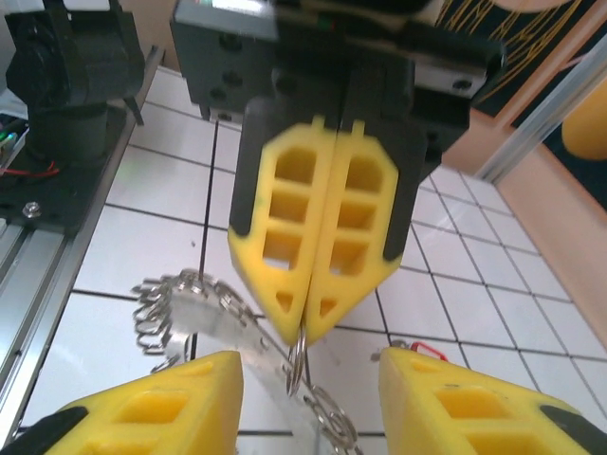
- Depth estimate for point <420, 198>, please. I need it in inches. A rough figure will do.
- 25 in from the camera.
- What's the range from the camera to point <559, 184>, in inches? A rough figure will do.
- I'd estimate 28 in.
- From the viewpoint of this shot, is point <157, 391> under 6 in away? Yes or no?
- yes
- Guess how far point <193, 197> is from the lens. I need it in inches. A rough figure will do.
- Approximately 16 in.
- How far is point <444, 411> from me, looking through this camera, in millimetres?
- Estimated at 62 mm.
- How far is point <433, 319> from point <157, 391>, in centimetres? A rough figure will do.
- Looks like 42 cm.
